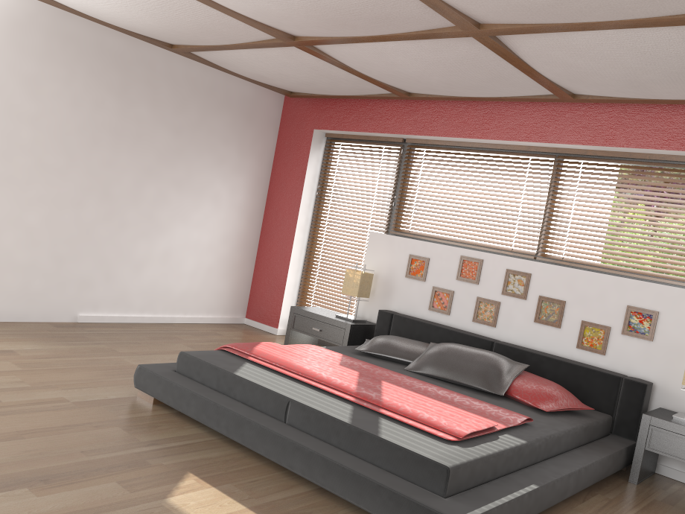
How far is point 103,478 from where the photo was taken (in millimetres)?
2690

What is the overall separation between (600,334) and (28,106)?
14.7 feet

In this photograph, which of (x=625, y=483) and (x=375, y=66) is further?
(x=375, y=66)

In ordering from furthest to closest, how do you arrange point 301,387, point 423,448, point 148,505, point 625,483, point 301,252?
point 301,252 > point 625,483 > point 301,387 > point 423,448 > point 148,505

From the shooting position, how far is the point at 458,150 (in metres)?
5.74

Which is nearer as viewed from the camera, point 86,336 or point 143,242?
point 86,336

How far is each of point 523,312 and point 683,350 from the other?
1093 millimetres

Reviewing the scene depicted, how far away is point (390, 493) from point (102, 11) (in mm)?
3656

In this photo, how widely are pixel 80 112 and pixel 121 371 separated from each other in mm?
2225

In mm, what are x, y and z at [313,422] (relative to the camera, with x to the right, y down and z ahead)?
(-137, 791, 3149)

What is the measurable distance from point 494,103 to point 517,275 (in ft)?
4.68

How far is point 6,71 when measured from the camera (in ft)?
15.7

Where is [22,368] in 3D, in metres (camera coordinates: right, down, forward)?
(-1.94, 0.68, 3.97)

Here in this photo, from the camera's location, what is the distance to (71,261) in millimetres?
5406

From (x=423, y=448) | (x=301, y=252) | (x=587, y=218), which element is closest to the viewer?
(x=423, y=448)

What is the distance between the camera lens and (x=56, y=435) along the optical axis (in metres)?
3.04

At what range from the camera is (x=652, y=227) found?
15.5 ft

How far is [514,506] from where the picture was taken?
2.82 meters

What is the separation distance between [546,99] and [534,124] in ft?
1.17

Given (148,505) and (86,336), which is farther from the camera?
(86,336)

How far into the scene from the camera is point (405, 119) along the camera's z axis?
590cm

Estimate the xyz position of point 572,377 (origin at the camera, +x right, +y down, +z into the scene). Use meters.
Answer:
(1.56, 0.82, 4.50)

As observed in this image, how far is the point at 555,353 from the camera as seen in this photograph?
15.7 ft
